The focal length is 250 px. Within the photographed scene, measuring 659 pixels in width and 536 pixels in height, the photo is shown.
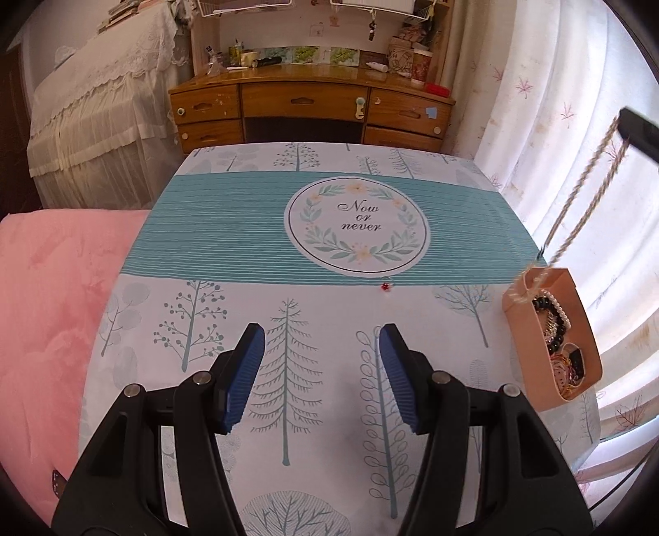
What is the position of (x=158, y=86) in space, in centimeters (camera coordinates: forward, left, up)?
(77.9, 75.8, 79.6)

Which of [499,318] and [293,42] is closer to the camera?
[499,318]

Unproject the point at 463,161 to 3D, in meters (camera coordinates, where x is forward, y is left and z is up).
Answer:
(0.509, -0.339, 0.235)

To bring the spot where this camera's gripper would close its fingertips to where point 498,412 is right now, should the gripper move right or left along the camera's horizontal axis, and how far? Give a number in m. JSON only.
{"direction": "right", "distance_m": 0.053}

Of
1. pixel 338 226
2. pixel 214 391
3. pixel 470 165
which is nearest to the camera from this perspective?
pixel 214 391

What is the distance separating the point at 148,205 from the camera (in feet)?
3.62

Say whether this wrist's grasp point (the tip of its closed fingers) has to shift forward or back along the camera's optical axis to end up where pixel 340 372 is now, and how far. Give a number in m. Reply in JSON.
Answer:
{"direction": "forward", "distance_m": 0.081}

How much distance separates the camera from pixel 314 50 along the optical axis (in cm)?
104.9

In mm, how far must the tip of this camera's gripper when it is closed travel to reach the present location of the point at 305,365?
105

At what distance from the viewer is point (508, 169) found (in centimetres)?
54.5

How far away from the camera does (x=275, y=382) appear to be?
0.20 m

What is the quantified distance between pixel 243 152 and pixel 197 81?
768mm

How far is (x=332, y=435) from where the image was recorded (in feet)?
0.57

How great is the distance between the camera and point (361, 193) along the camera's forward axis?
381 millimetres

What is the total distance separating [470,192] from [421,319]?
0.32 m

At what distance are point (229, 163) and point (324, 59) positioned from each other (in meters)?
1.15

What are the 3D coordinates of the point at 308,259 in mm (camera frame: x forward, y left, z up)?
(293, 17, 0)

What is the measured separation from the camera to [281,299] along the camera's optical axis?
0.846 ft

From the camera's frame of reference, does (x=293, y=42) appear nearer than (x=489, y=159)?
No

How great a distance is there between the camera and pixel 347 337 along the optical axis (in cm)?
23.4

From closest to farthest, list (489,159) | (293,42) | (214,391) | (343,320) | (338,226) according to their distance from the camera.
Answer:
(214,391), (343,320), (338,226), (489,159), (293,42)

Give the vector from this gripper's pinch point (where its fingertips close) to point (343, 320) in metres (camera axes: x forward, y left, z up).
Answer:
(0.114, -0.021, -0.026)

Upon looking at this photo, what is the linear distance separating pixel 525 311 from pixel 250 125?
3.528ft

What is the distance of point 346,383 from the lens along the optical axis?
0.671 feet

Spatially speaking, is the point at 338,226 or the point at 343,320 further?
the point at 338,226

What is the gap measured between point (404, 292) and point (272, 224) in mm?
187

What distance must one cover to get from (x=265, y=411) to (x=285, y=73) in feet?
3.63
